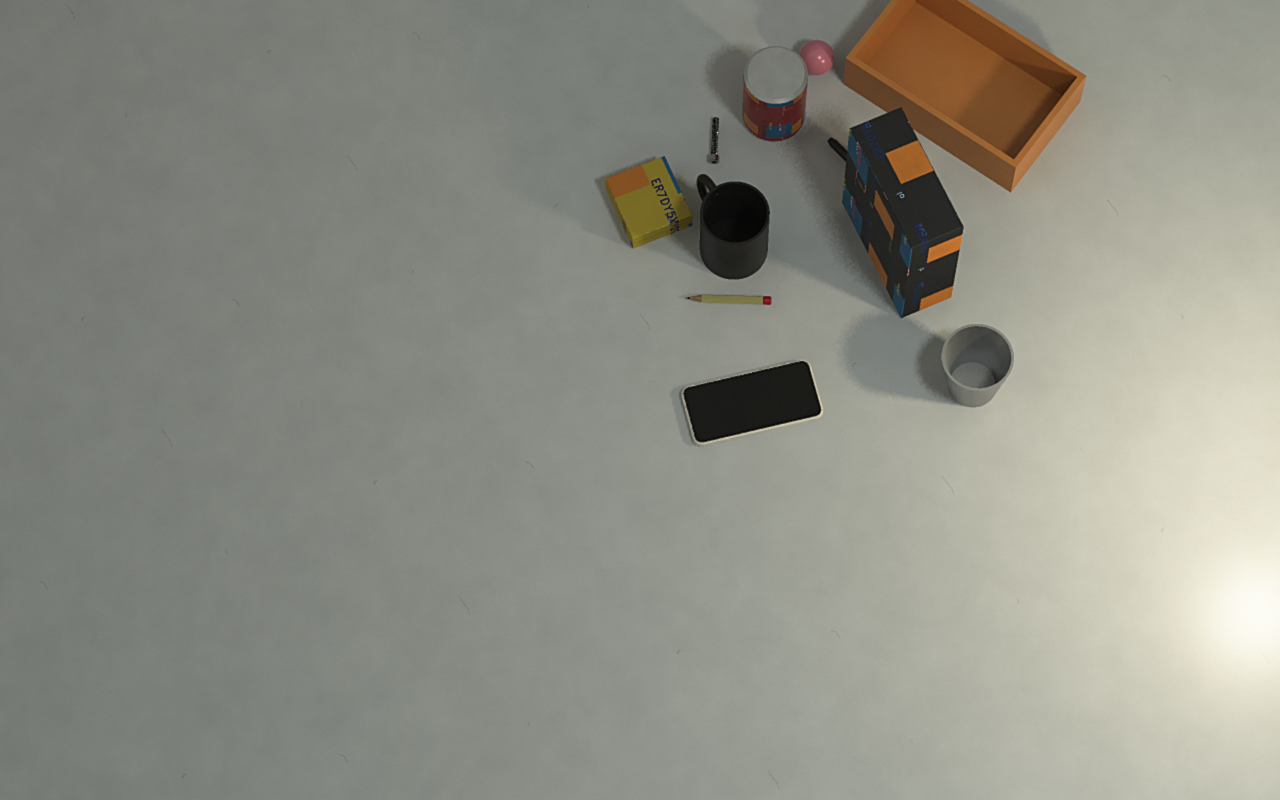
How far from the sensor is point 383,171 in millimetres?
4280

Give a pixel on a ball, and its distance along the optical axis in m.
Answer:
[817, 57], 4.283 m

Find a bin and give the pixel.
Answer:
(966, 83)

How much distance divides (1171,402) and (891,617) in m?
0.414

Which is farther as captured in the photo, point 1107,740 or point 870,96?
point 870,96

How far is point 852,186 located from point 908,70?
21.8cm

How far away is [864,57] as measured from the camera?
14.091 ft

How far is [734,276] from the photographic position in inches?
166.01

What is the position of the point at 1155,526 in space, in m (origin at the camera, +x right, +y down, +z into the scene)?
(0.581, 0.142, 4.111)

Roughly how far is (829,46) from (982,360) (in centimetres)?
42.6

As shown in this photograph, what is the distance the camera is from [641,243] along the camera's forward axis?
13.899 feet

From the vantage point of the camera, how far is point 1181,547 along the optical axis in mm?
4101

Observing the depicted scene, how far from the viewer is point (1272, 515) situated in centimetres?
411.4

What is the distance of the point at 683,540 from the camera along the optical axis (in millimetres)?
4110

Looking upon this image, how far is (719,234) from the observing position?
424.2 centimetres

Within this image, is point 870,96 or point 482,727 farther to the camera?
point 870,96

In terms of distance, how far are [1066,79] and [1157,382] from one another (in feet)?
1.237

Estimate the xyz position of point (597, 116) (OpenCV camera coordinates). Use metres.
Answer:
(-0.050, -0.334, 4.303)
